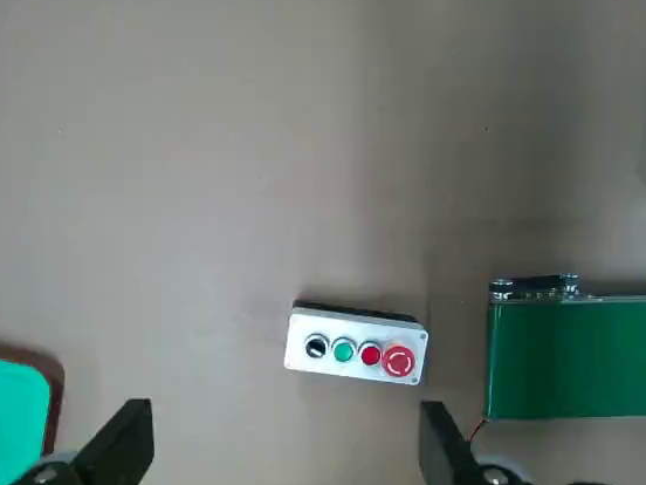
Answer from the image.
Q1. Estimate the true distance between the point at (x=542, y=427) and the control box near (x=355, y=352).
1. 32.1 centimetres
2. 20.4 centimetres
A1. 1

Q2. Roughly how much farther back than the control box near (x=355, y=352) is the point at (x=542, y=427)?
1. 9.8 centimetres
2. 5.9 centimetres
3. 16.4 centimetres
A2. 1

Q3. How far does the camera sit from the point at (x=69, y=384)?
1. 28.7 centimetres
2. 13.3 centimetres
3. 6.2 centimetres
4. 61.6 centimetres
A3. 4

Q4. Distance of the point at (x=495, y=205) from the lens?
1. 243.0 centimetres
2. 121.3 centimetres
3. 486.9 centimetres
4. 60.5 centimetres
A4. 4

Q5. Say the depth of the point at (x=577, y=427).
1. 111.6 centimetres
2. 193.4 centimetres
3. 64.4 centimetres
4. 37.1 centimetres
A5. 3

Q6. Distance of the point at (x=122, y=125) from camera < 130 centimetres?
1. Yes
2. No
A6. 1

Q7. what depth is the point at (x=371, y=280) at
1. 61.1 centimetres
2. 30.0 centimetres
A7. 1

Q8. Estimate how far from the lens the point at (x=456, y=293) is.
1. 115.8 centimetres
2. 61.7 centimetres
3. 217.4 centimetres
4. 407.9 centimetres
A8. 2

